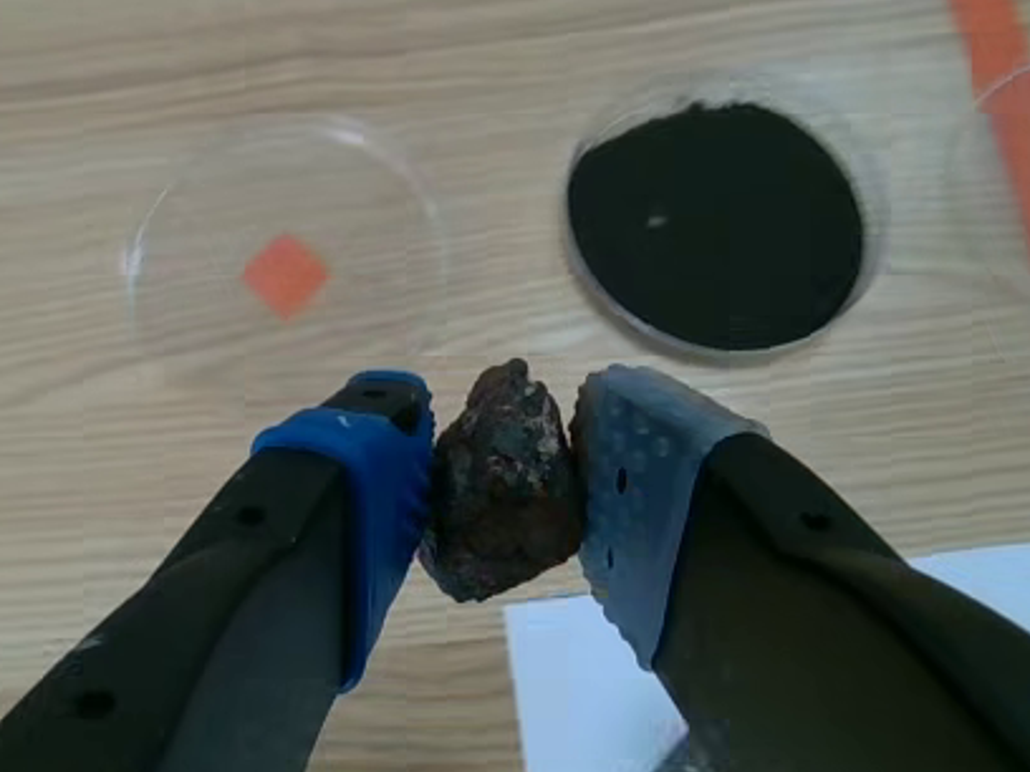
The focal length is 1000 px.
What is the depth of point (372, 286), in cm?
28.4
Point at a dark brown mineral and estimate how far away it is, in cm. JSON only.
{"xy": [503, 483], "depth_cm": 12.7}
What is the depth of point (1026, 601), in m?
0.250
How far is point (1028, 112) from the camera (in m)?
0.291
